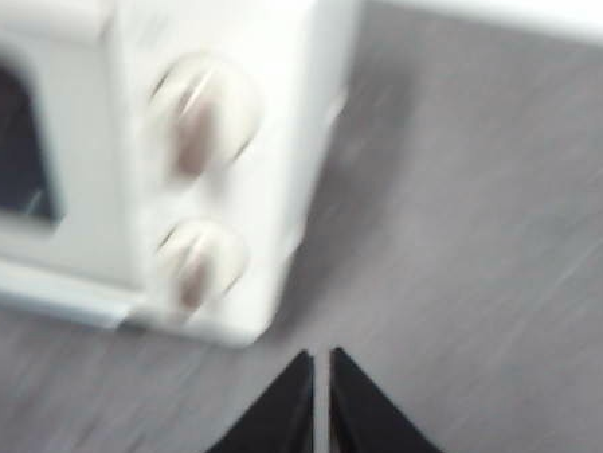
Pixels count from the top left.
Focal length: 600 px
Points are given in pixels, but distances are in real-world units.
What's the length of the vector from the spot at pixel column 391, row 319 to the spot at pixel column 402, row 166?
Around 5.7 in, point to point.
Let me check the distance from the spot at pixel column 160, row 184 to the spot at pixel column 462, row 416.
Close to 7.7 in.
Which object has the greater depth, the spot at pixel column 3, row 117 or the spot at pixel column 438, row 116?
the spot at pixel column 438, row 116
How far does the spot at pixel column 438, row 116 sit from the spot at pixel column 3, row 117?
I get 14.1 in.
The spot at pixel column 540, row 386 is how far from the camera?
13.0 in, roughly.
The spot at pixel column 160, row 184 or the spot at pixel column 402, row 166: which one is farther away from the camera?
It's the spot at pixel column 402, row 166.
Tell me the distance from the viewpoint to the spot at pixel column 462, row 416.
12.4 in.
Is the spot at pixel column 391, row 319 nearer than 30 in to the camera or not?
Yep.
